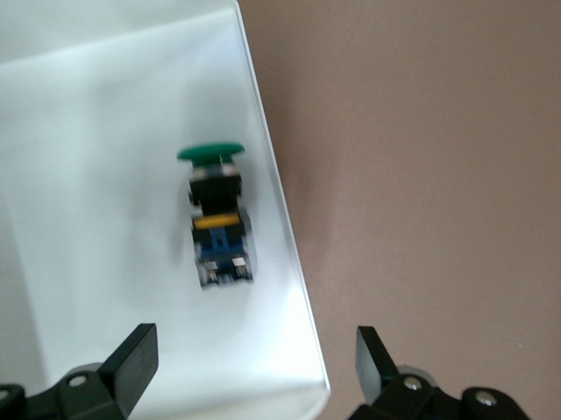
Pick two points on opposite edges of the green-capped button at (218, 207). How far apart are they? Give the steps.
True span: about 8.0 cm
Edge pixels: (209, 143), (229, 282)
Apparent span = sqrt((229 - 209)^2 + (282 - 143)^2) = 140 px
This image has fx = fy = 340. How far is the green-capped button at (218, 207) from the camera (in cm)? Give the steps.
Depth = focal length * true span / apparent span = 340 * 8.0 / 140 = 19.4 cm
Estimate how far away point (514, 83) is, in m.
0.28
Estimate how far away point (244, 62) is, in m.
0.22
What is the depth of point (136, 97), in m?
0.22
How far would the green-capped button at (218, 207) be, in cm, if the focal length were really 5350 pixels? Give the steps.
Depth = focal length * true span / apparent span = 5350 * 8.0 / 140 = 305.7 cm
